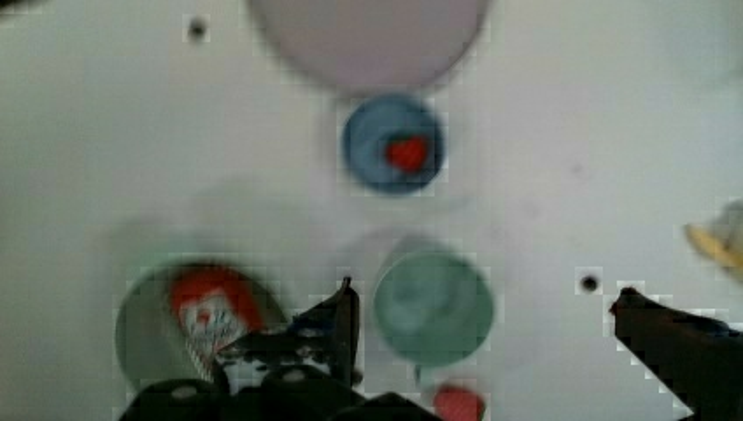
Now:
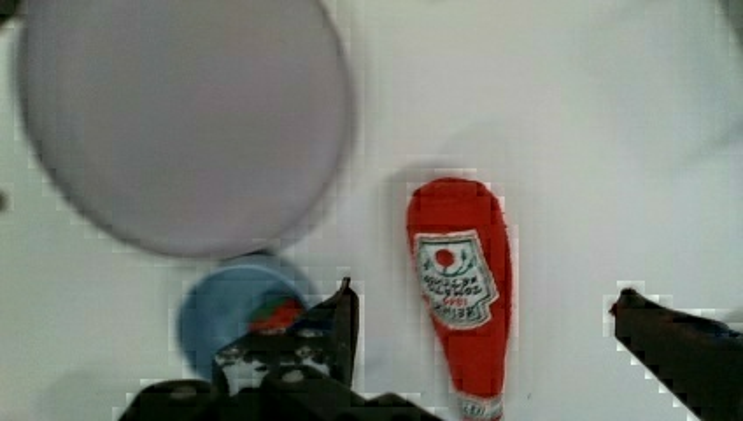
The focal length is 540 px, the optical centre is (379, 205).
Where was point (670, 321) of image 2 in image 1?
on the gripper
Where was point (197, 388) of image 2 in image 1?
on the gripper
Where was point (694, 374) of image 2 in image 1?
on the gripper
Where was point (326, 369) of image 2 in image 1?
on the gripper
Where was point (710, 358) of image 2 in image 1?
on the gripper
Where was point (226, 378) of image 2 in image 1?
on the gripper
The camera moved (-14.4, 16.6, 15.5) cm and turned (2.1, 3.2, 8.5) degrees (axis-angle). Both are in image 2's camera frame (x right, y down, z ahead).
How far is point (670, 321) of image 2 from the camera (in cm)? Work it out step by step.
In image 1: it moves with the camera, so can't triangulate
Depth ≈ 14.7 cm
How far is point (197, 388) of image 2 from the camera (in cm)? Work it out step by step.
In image 1: it moves with the camera, so can't triangulate
Depth ≈ 9.4 cm
